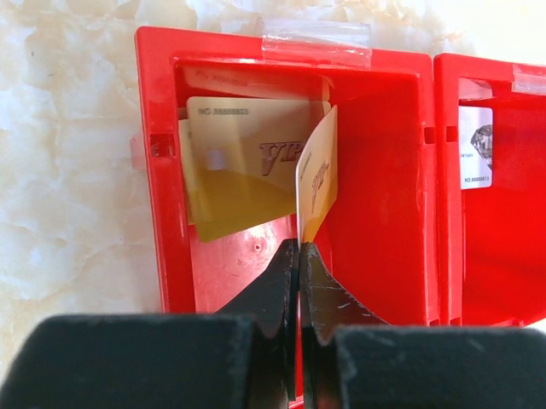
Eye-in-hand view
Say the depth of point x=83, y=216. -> 179 mm.
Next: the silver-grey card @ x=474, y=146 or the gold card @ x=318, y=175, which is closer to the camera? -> The gold card.
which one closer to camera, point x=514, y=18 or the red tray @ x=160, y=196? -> The red tray @ x=160, y=196.
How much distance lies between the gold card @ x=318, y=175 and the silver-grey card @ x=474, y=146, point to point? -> 137 mm.
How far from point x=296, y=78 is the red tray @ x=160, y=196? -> 69 mm.
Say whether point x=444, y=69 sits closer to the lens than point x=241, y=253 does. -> Yes.
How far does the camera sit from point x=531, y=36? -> 293 mm.
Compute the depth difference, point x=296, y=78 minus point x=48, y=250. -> -31 mm.
